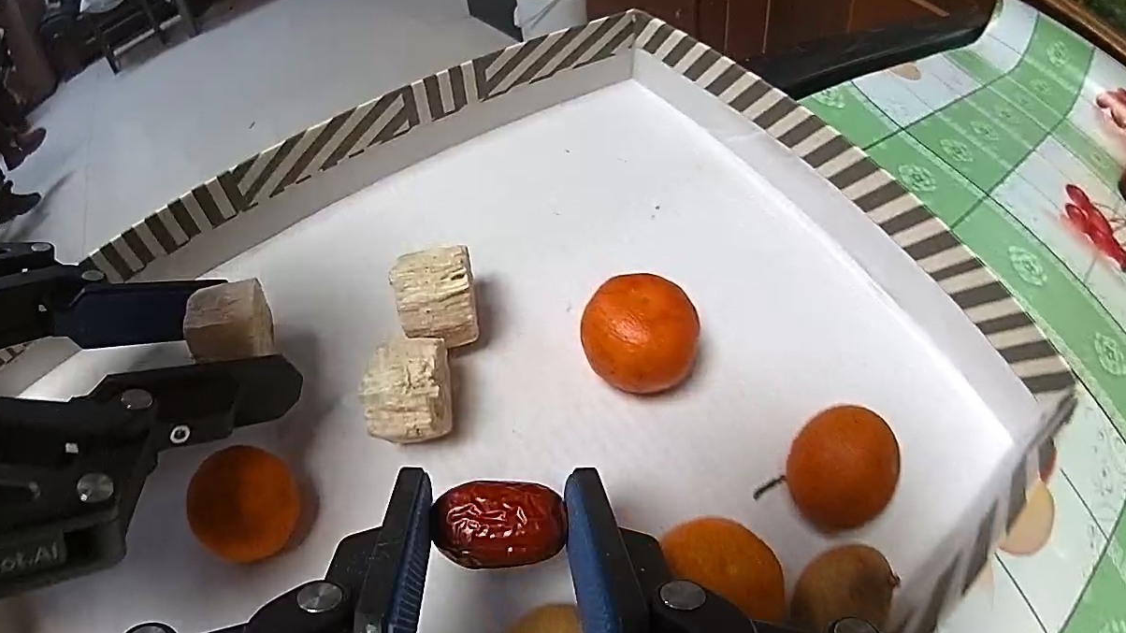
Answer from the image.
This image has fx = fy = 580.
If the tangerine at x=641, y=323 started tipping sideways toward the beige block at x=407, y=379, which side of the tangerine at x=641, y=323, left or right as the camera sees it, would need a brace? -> left
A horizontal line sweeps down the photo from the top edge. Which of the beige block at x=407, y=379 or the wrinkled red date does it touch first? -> the beige block
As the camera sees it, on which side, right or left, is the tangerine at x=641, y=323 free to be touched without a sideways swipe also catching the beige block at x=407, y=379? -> right
